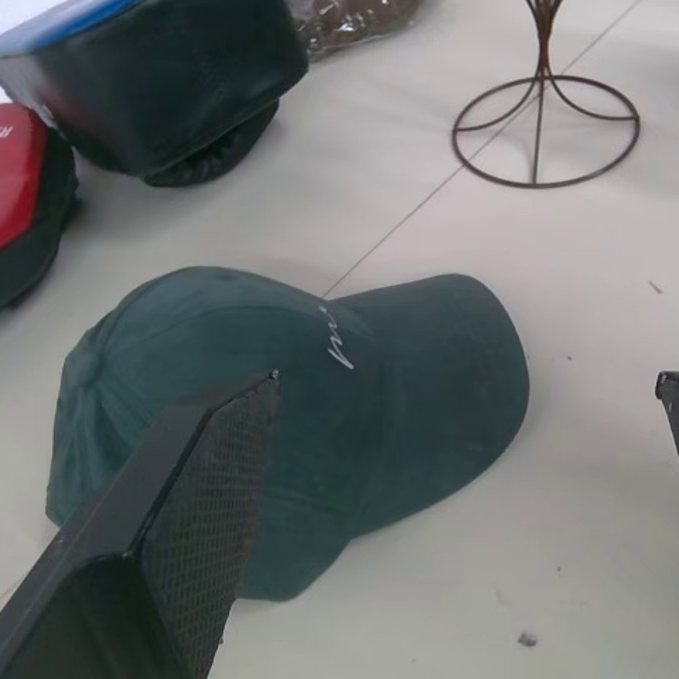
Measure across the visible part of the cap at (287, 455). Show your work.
True size ≈ 15.3 cm
Edge pixels: (282, 599), (293, 289)
Size in pixels = √((293 − 282)² + (599 − 289)²) = 310 px
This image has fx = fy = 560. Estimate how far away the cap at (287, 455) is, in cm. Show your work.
Depth = focal length × true size ÷ size in pixels = 560 × 15.3 ÷ 310 = 27.6 cm
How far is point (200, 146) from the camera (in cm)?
44.9
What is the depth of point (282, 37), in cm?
45.4
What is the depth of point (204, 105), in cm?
43.8
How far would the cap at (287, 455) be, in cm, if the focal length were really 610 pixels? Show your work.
Depth = focal length × true size ÷ size in pixels = 610 × 15.3 ÷ 310 = 30.1 cm
